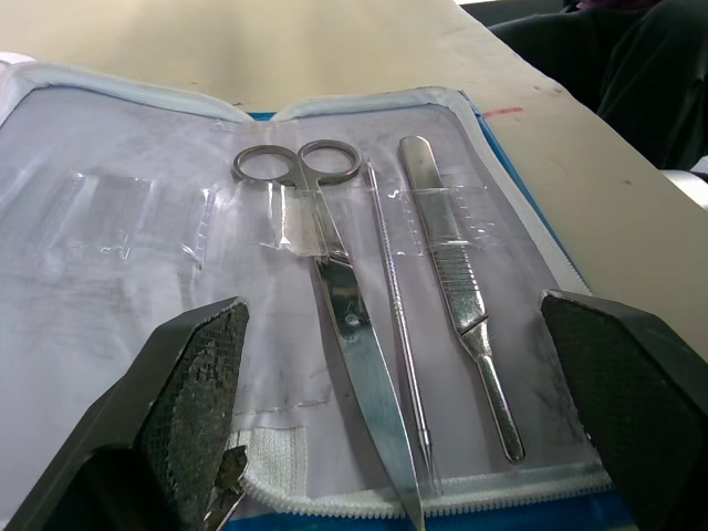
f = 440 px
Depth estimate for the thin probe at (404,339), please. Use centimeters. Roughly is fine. 10
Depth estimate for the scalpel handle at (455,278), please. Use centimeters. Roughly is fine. 11
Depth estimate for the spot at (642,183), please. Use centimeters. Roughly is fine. 14
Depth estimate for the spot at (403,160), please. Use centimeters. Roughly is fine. 15
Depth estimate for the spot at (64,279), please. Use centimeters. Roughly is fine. 11
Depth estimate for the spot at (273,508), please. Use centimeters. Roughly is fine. 8
